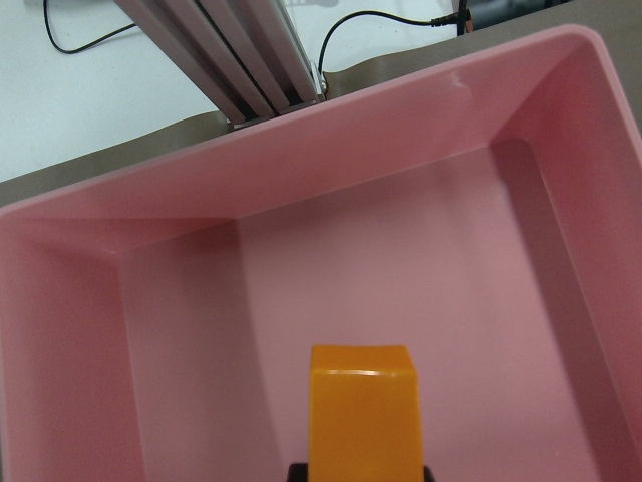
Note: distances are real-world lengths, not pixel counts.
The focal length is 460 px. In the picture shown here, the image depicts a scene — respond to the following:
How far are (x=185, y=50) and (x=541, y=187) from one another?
0.731ft

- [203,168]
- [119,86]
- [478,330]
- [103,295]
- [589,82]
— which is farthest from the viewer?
[119,86]

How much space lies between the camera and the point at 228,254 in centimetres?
32.8

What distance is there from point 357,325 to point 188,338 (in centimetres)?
11.9

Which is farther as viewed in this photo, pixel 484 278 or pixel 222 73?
pixel 484 278

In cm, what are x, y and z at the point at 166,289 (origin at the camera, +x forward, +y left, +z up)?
(33.4, 11.2, -3.6)

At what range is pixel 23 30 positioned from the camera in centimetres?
55.6

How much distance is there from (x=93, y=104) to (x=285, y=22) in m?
0.363

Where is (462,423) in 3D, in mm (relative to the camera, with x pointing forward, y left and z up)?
(277, -84, -110)

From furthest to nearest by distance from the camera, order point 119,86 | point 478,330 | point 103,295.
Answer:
point 119,86
point 103,295
point 478,330

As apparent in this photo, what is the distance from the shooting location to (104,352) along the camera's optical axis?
0.309 meters

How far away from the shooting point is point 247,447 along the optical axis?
301 millimetres

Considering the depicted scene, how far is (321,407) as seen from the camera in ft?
0.413

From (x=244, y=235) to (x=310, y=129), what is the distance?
4.55 inches

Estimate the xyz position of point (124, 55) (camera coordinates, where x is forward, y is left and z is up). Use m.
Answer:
(0.516, 0.220, 0.205)

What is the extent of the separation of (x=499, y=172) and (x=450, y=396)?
0.143 m

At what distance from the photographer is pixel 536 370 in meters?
0.273

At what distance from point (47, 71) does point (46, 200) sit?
1.222 feet

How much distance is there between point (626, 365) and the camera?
0.810 feet

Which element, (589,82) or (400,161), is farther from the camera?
(400,161)

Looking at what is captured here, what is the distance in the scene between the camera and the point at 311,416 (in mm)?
126

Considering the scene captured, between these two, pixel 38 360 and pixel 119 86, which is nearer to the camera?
pixel 38 360

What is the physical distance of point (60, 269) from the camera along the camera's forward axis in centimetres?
29.2
